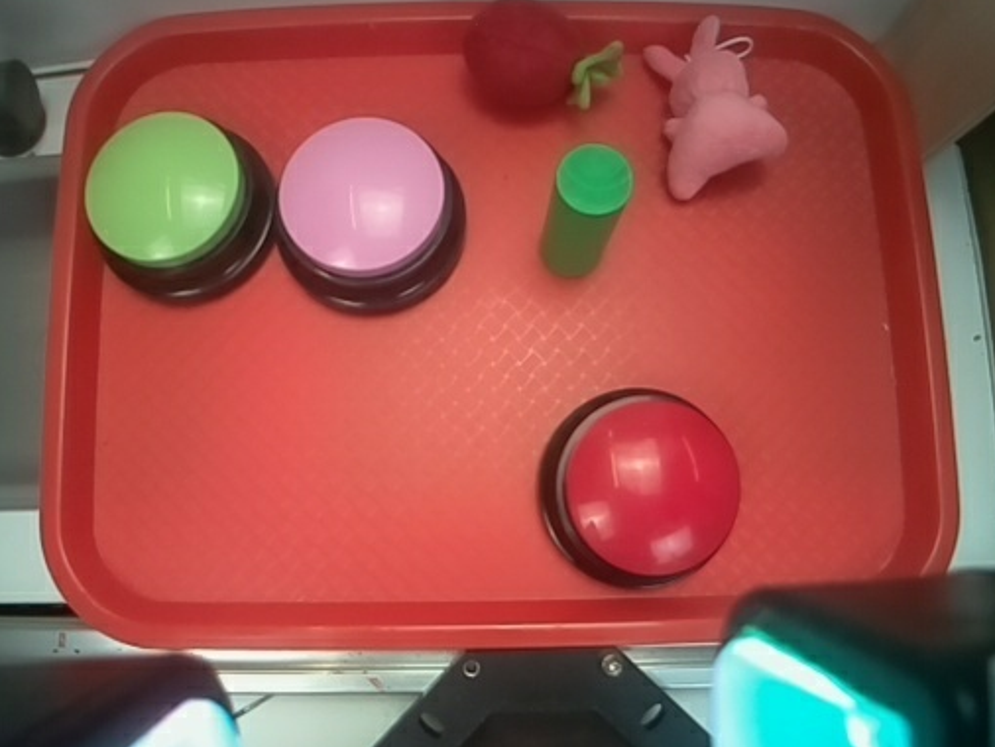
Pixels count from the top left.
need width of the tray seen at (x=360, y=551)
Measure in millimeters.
Roughly 243 millimeters

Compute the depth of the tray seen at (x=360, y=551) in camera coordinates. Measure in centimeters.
Roughly 29.0 centimeters

